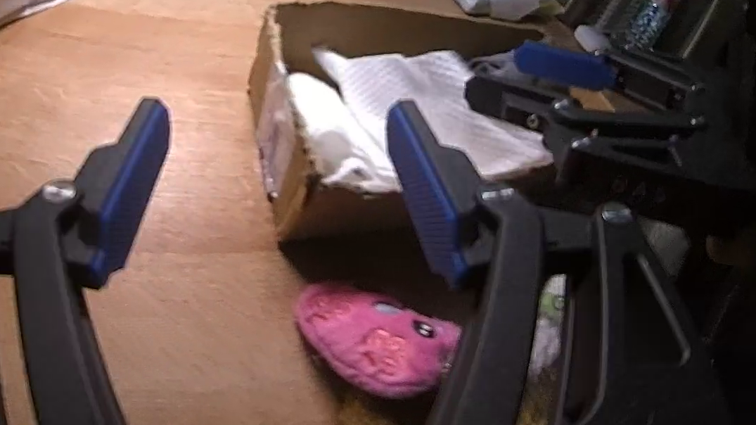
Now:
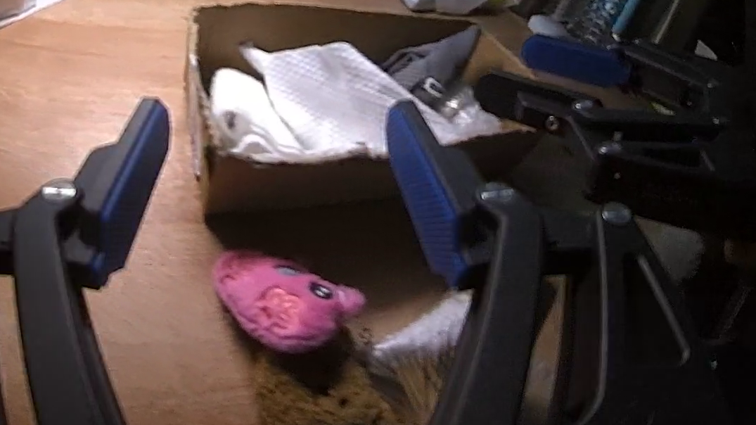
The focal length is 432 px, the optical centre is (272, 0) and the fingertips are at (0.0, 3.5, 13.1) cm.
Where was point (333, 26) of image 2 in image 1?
[418, 31]
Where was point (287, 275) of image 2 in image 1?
[388, 313]
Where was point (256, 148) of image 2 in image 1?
[360, 174]
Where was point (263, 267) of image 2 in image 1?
[360, 305]
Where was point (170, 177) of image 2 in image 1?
[238, 197]
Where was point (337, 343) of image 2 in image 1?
[439, 382]
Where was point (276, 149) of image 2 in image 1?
[377, 174]
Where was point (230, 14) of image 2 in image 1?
[308, 13]
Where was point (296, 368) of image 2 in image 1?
[396, 411]
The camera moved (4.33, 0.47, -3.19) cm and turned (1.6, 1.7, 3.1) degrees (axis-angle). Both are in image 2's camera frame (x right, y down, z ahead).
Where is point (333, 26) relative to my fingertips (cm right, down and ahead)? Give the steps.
In image 1: (418, 31)
Lens distortion: small
Corrected for the turn = (418, 31) rotated by (-1.6, -1.7, -3.1) degrees = (406, 35)
Shift in x = 406 − 333 = 73 px
Pixels from centre = 406 − 272 = 134 px
Depth = (focal length × move right − pixels from centre × move ahead) / shift = (432 × 4.33 − 134 × (-3.19)) / 73 = (1870.56 − (-427.46)) / 73 = 2298.02 / 73 = 31.5 cm
Right of the camera = (x − centre x) × depth / focal length = (333 − 272) × 31.5 / 432 = 4.4 cm
Down from the camera = (y − centre y) × depth / focal length = (26 − 0) × 31.5 / 432 = 1.9 cm
Offset = (right, down, depth) − fingertips = (4.4, 1.9, 31.5) − (0.0, 3.5, 13.1) = (4.4, -1.6, 18.4) cm
If I closed now, would that point be between the fingertips? no
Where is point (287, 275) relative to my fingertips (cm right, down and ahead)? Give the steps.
In image 1: (388, 313)
Lens distortion: too large to triangulate
Depth ≈ 16.6 cm
Right of the camera ≈ 0.7 cm
Down from the camera ≈ 12.4 cm
Offset = (right, down, depth) − fingertips = (0.7, 12.4, 16.6) − (0.0, 3.5, 13.1) = (0.7, 8.9, 3.5) cm
If I closed now, would that point be between the fingertips? no
